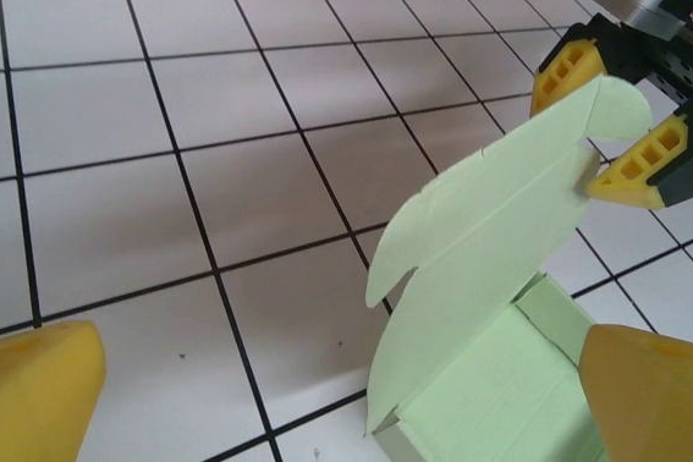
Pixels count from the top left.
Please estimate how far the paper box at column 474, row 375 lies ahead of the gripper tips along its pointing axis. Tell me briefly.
About 15.1 cm, forward only.

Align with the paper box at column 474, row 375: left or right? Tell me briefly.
Hmm, right.

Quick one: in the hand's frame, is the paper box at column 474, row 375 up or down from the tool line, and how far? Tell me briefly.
18.3 cm down relative to the gripper axis.

